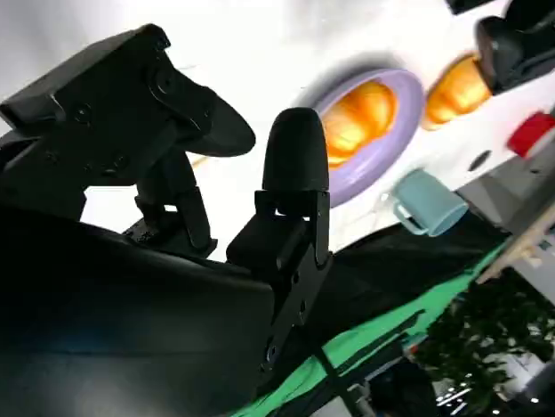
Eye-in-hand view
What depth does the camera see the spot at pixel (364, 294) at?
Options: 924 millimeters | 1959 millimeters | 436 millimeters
924 millimeters
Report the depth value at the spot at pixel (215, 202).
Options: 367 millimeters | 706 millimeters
367 millimeters
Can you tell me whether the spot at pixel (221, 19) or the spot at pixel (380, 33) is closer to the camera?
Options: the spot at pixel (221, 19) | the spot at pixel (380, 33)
the spot at pixel (221, 19)
